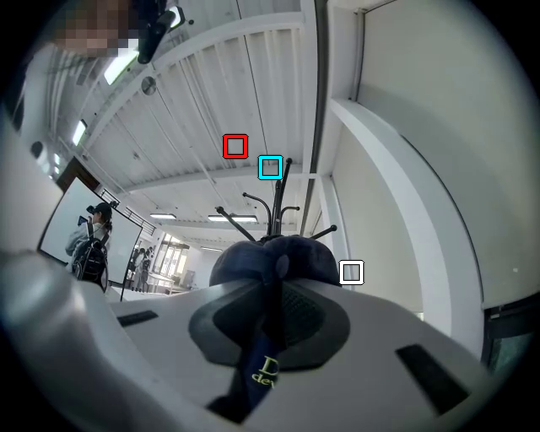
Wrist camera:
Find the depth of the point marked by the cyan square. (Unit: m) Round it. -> 1.9
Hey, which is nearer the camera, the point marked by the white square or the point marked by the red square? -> point marked by the white square
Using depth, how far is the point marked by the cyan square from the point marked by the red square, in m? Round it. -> 0.6
